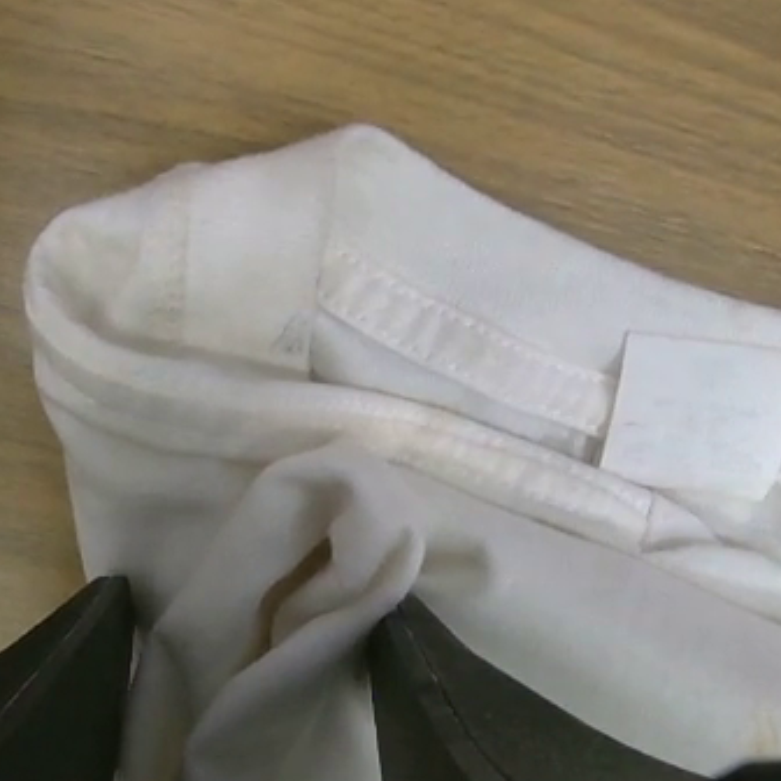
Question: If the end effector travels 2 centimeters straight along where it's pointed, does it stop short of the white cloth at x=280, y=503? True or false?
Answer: False.

